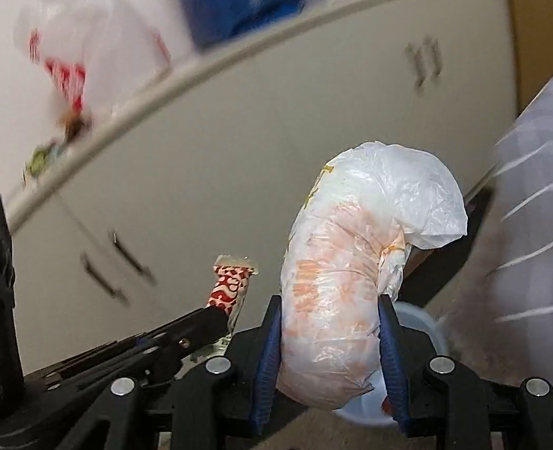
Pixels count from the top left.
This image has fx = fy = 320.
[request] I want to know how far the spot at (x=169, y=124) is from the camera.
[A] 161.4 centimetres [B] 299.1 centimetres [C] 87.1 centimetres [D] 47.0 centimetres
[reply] D
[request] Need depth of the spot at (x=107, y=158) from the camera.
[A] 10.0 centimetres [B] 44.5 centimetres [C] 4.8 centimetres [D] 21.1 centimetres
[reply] B
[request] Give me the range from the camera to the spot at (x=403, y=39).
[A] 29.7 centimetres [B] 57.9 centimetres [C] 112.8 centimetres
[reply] B
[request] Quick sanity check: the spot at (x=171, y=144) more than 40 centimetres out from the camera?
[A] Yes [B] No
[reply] A
